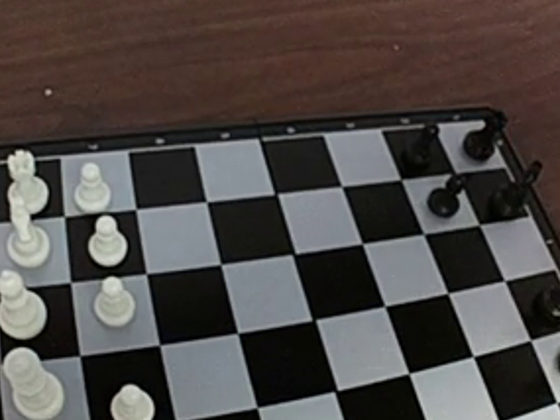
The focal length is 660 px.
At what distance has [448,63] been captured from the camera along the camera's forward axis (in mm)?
398

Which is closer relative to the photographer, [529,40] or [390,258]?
[390,258]

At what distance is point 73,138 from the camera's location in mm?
298

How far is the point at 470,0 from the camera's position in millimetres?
442

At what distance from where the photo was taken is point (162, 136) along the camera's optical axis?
30.9 cm

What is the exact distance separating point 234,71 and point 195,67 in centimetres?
2.2

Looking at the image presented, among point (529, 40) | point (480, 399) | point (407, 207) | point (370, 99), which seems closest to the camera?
point (480, 399)

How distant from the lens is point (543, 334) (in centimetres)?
28.5

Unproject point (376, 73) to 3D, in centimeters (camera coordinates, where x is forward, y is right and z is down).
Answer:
(38.2, 5.7, -8.1)

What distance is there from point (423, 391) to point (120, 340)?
123 millimetres

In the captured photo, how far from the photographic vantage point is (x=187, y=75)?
0.353m

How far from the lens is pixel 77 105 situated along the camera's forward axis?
0.329 metres

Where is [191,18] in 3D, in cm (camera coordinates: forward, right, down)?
(37.8, -5.4, -11.2)

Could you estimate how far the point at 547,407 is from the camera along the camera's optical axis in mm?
265

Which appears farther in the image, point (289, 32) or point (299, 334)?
point (289, 32)

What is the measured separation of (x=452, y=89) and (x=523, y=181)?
92 mm

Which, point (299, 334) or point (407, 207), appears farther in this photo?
point (407, 207)

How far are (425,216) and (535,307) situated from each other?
0.068m

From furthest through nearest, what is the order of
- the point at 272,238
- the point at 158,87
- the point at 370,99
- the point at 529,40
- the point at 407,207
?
the point at 529,40, the point at 370,99, the point at 158,87, the point at 407,207, the point at 272,238

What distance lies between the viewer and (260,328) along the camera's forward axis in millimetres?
265

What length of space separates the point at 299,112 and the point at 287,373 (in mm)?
153

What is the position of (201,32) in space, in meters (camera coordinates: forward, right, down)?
(0.374, -0.047, -0.103)

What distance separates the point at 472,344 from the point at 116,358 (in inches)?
5.87
